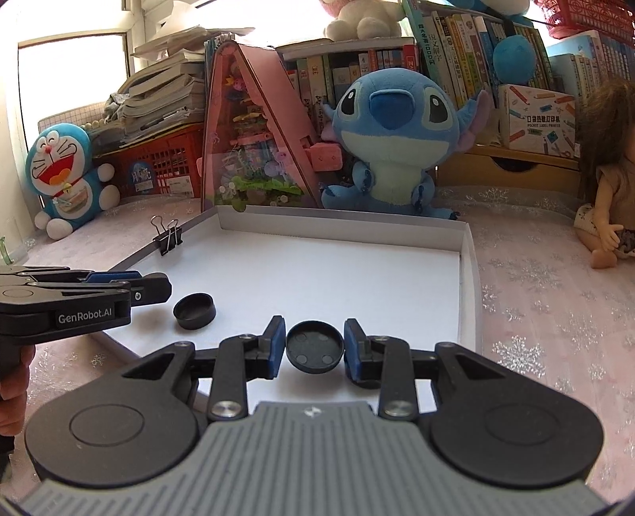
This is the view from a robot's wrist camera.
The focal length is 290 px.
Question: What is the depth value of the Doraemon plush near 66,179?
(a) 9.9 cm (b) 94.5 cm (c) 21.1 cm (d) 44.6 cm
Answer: (d) 44.6 cm

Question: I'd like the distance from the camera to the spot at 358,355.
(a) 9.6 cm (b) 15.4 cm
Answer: (a) 9.6 cm

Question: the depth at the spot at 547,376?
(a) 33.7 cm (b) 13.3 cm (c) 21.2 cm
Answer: (b) 13.3 cm

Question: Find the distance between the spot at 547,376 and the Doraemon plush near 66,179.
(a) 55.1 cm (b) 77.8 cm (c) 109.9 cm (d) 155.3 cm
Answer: (b) 77.8 cm

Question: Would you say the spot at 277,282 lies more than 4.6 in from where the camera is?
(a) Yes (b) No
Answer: (a) Yes

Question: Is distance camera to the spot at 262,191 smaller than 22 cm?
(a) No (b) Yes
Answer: (a) No

